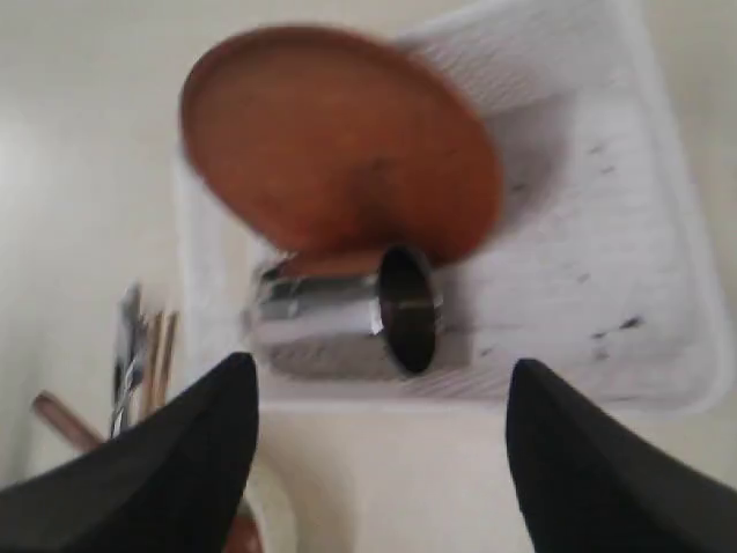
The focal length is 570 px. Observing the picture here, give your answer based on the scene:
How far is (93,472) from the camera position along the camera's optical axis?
0.243 ft

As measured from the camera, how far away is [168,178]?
415 millimetres

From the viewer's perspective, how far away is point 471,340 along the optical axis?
288 millimetres

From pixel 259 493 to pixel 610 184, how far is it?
0.251 metres

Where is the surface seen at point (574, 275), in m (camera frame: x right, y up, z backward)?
(0.095, 0.000, -0.264)

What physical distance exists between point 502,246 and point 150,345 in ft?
0.878

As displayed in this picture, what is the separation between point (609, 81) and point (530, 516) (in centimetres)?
21.9

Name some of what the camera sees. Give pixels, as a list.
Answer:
- mirror-bright steel cup (336, 314)

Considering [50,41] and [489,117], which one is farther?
[50,41]

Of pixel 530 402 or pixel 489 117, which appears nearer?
pixel 530 402

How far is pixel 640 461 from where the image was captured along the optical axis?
80 millimetres

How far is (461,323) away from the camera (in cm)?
29.1

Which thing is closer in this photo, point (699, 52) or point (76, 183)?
point (699, 52)

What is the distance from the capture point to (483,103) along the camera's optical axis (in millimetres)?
285

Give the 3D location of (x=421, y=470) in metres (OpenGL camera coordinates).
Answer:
(0.028, -0.100, -0.301)

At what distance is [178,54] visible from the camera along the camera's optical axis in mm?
419

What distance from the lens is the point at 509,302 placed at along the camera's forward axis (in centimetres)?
27.9

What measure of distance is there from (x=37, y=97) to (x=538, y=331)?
489mm
